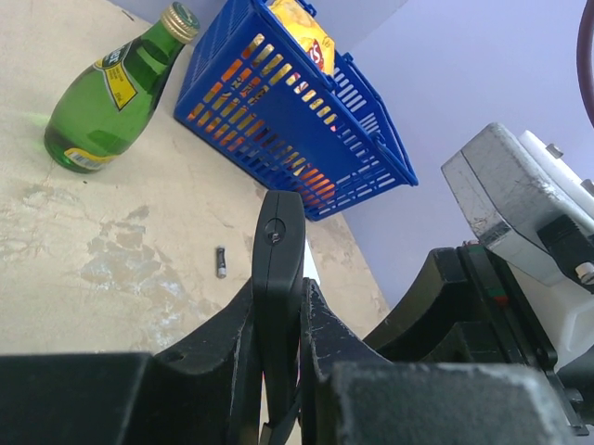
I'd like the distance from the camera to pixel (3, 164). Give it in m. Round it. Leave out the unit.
0.30
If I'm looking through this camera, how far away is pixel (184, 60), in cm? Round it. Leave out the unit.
62
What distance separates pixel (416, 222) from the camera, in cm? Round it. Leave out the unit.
80
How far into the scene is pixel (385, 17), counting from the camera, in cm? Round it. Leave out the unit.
84
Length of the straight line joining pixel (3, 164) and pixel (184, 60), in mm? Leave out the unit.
402
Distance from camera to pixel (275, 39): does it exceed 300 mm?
yes
